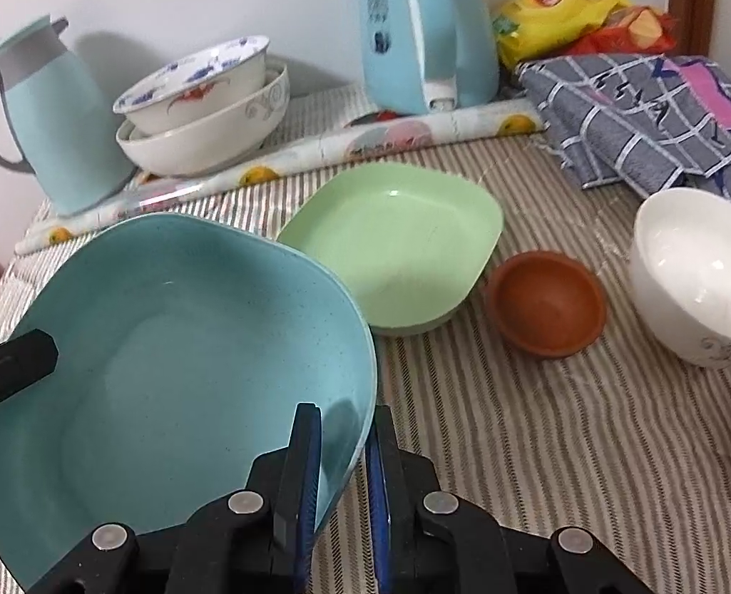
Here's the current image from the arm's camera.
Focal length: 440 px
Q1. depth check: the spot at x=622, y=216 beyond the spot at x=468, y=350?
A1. yes

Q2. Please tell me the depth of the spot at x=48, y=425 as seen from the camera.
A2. about 136 millimetres

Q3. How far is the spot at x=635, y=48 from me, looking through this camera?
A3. about 343 millimetres

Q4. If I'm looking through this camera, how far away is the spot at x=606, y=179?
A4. about 320 millimetres

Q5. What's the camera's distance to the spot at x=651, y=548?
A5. about 164 millimetres

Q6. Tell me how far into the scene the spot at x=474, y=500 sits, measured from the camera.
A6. about 203 millimetres

